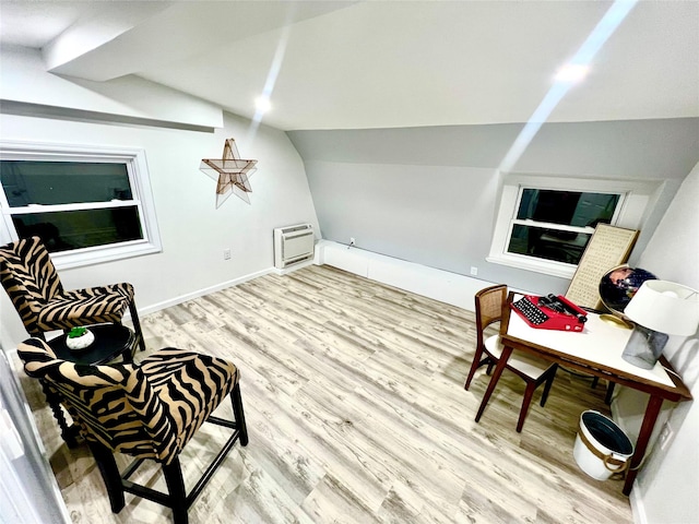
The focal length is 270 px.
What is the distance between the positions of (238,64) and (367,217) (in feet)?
8.23

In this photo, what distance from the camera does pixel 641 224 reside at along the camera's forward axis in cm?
224

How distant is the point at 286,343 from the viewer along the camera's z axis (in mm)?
2586

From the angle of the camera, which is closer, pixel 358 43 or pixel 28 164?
pixel 358 43

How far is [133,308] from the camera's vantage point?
90.0 inches

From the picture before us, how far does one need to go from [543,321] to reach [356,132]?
2.42m

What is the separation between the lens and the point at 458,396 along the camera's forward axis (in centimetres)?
207

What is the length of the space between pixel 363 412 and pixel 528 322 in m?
1.26

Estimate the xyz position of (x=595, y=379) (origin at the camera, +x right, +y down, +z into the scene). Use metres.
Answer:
(2.01, 0.96, 2.23)

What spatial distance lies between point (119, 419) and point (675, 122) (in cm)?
325

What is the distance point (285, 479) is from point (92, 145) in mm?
2918

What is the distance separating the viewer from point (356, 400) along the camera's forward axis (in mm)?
2004

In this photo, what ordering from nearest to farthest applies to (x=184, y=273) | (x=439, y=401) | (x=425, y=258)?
1. (x=439, y=401)
2. (x=184, y=273)
3. (x=425, y=258)

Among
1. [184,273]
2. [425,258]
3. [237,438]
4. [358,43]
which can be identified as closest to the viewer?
[358,43]

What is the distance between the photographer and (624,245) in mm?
2262

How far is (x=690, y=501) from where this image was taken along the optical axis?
3.47ft

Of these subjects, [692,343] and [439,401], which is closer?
[692,343]

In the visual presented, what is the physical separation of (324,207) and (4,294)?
3.45 metres

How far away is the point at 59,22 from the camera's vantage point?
4.73ft

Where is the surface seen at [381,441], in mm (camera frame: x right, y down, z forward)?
(202, 1124, 1710)

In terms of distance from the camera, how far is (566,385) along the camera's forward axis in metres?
2.20

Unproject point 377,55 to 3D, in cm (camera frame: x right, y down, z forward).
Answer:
(14, -104, 138)
